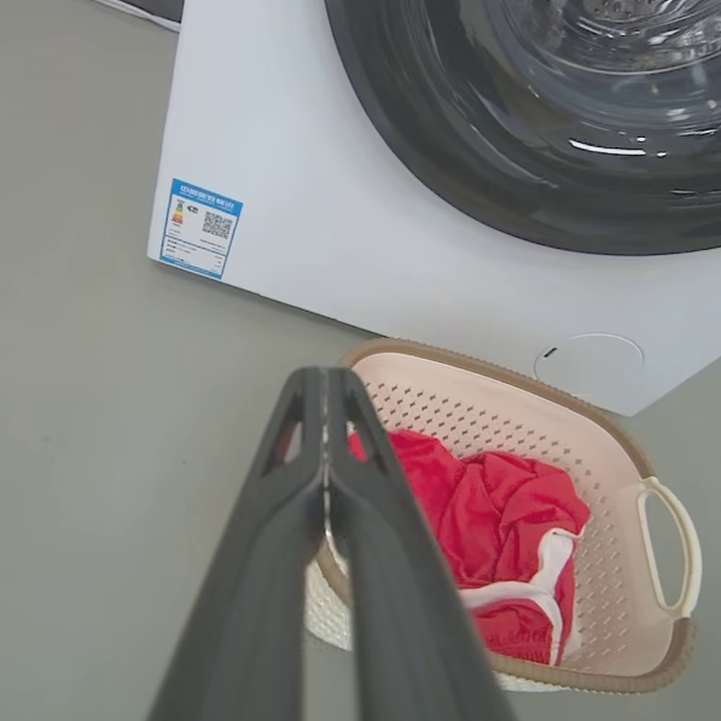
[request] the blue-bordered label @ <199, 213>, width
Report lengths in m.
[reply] 0.080 m
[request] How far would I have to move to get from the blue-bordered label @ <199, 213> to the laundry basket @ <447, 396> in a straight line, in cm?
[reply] 34.0 cm
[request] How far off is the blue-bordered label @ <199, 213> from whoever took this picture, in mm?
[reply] 666 mm
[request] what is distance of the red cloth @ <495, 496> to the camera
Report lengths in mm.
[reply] 560 mm
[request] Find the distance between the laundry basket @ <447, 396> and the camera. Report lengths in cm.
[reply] 58.3 cm
